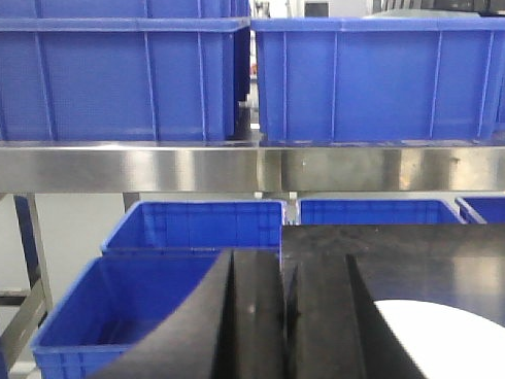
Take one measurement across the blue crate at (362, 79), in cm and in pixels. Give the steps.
Real size ≈ 32.1 cm
Edges: (258, 81), (501, 78)
Size in pixels = √((501 - 258)² + (81 - 78)²) = 243 px
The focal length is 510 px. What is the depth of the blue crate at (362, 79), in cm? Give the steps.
Depth = focal length × real size / size in pixels = 510 × 32.1 / 243 = 67.4 cm
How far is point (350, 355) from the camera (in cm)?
8.0
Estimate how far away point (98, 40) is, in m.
0.650
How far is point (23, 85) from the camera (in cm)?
67.0
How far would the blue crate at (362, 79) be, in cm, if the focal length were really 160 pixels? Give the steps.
Depth = focal length × real size / size in pixels = 160 × 32.1 / 243 = 21.1 cm
